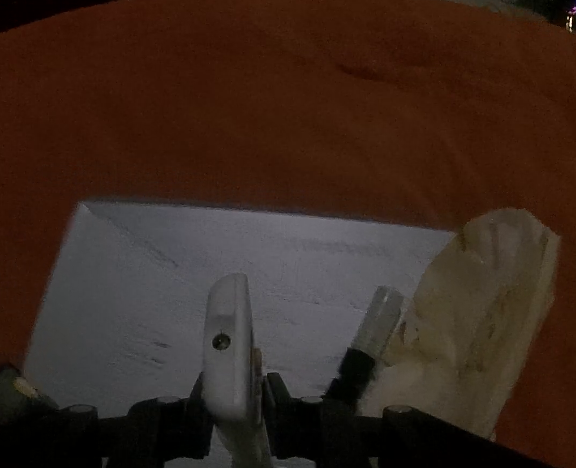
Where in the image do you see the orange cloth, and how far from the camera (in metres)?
[187,115], 0.424 metres

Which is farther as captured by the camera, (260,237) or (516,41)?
(516,41)

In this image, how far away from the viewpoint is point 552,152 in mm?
374

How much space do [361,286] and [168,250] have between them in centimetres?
15.7

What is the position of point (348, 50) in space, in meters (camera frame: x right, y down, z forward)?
(0.080, -0.234, 0.464)

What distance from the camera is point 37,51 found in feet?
1.80

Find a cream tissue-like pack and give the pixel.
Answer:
(477, 324)

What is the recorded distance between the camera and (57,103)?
1.532ft

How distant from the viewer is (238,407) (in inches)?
3.90

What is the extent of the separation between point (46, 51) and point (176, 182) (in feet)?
1.43

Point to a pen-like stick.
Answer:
(370, 340)

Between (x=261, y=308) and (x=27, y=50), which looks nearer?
(x=261, y=308)

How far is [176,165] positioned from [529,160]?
371 millimetres

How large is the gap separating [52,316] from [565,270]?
470 mm

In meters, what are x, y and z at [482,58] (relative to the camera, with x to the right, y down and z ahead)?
(0.261, -0.242, 0.452)

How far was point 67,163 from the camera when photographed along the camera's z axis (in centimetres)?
41.0

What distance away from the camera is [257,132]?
0.40 metres

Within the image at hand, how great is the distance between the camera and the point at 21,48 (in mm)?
567

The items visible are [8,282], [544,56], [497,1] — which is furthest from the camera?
[497,1]

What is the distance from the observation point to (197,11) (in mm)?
537
